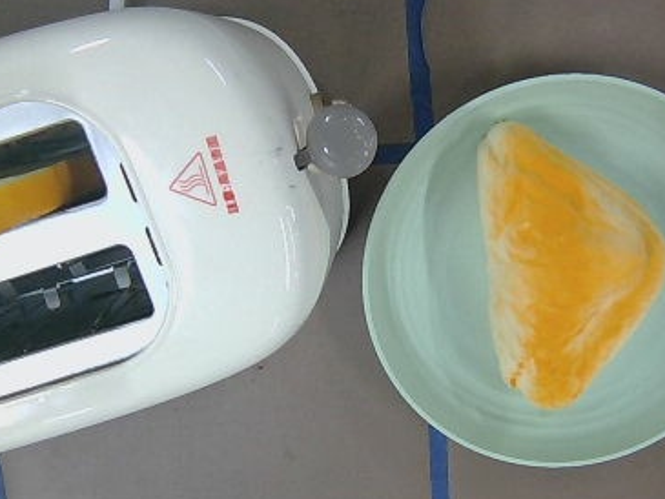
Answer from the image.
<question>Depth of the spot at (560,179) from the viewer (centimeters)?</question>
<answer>About 38.0 cm.</answer>
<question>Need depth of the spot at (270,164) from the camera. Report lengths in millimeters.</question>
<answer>270 mm, roughly.</answer>
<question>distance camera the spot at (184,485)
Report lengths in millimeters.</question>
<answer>About 466 mm from the camera.</answer>
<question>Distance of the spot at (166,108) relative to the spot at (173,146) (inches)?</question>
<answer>They're about 0.5 in apart.</answer>
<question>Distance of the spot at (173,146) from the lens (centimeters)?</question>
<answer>Around 26.8 cm.</answer>
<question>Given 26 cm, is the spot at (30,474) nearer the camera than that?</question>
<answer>No</answer>
